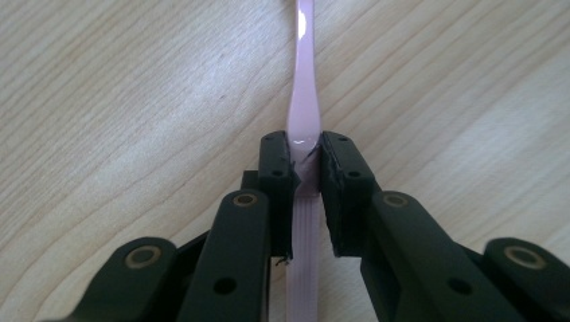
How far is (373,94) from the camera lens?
0.398 feet

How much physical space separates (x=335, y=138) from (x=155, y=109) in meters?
0.073

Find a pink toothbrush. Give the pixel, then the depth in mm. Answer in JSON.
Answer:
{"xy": [301, 86], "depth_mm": 102}

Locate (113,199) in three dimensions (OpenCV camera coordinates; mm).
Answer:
(-72, 16, 123)

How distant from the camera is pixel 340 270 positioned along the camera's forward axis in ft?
0.438

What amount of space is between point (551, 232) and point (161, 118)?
0.184m

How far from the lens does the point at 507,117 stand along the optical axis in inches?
4.97

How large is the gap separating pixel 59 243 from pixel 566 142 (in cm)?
22.7

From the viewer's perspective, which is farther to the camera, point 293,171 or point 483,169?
point 483,169

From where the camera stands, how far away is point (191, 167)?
0.401 feet

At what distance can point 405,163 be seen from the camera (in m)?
0.127

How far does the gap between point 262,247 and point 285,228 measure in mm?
22

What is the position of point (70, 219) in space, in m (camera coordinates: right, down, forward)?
(-0.091, 0.025, 0.123)

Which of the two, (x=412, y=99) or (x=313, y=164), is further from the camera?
(x=412, y=99)

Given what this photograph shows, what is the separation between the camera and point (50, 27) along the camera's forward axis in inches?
4.34

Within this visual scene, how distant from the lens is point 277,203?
81mm

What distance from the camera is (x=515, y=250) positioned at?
61 mm

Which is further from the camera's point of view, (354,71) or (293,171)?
(354,71)
